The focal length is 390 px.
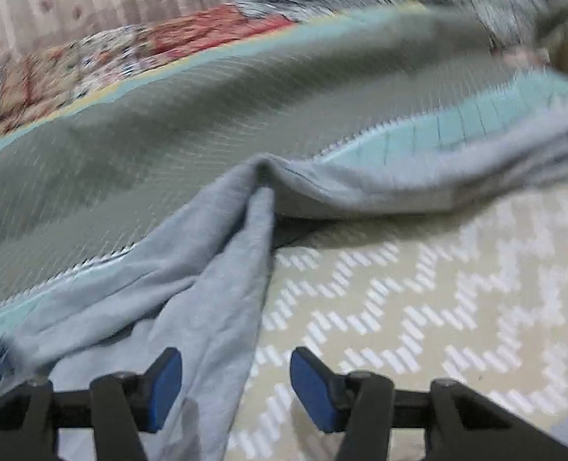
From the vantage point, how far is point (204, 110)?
41.6 cm

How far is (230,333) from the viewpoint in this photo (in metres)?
0.210

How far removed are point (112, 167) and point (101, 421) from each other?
0.368 meters

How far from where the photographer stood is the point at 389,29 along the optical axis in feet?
1.628

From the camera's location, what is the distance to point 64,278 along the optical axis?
0.305 m

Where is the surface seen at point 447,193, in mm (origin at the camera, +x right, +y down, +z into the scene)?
(117, -28, 262)

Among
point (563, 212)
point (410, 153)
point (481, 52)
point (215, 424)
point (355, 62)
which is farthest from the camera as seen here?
point (481, 52)

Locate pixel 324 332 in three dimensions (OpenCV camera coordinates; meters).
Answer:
(0.023, 0.056, 0.212)

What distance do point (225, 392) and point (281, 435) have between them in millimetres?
39

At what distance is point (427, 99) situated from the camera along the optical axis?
1.403ft

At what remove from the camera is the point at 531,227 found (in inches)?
8.94

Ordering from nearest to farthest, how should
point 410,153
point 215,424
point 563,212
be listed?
1. point 215,424
2. point 563,212
3. point 410,153

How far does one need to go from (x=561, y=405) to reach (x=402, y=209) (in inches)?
6.58

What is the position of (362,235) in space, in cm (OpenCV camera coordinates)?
(5.5, 0.3, 26.9)

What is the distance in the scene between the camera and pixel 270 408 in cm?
17.9

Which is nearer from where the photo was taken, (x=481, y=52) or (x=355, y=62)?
(x=355, y=62)

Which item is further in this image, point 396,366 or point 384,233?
point 384,233

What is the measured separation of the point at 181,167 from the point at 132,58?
1.534 feet

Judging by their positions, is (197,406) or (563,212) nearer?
(197,406)

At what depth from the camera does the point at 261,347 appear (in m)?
0.213

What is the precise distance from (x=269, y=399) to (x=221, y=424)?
2.7 centimetres

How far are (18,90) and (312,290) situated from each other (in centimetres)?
75.2

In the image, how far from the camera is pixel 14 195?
14.15 inches
